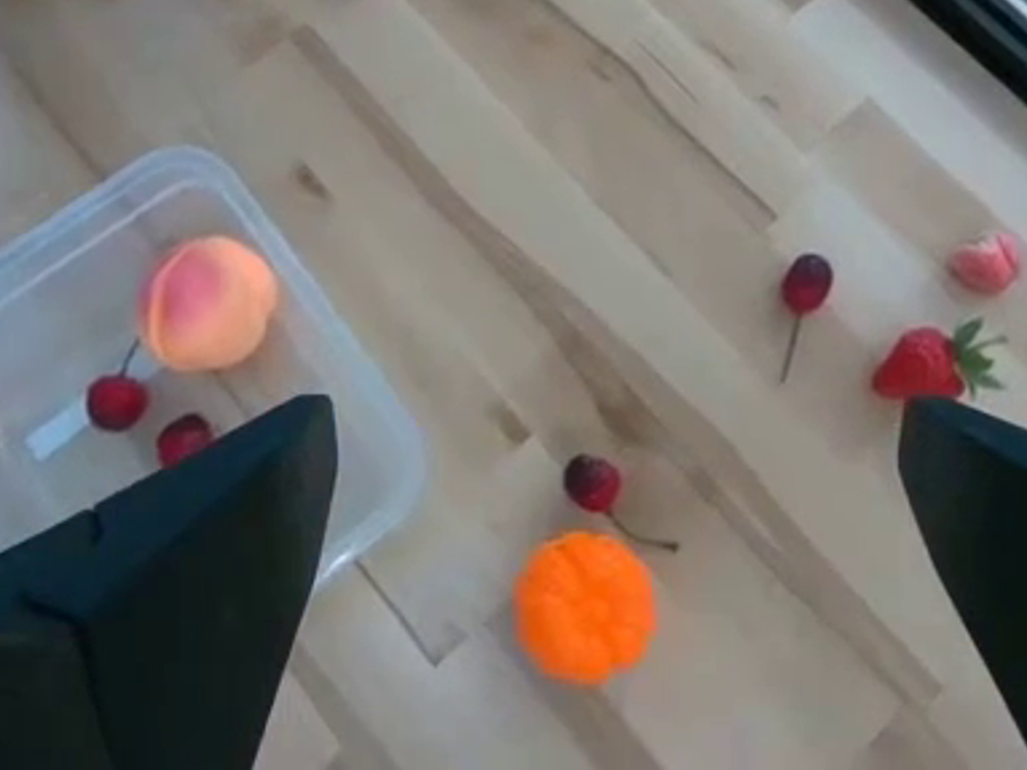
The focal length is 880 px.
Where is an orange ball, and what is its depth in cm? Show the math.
Pixel: (580, 594)
Edges: (585, 532), (585, 682)
Span in pixels = 682 - 532 = 150 px
Physical span ~ 5.1 cm
Depth = focal length * physical span / span in pixels = 880 * 5.1 / 150 = 29.9 cm
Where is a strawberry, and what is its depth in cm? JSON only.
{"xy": [937, 366], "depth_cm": 34.5}
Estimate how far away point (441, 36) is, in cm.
41.8
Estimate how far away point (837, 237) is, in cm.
38.7
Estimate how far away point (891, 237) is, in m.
0.386
